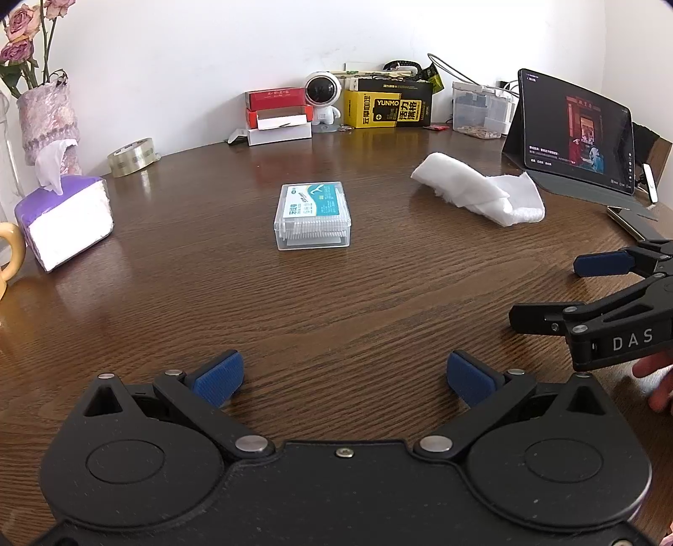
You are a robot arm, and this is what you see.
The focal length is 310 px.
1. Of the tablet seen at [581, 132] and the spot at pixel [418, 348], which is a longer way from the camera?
tablet seen at [581, 132]
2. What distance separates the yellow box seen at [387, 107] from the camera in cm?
56.6
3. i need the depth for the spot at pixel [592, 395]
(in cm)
6.6
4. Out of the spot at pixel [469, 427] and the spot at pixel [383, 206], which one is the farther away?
spot at pixel [383, 206]
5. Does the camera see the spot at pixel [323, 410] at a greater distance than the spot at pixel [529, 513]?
yes
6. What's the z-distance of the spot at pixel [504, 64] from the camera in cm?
58.7
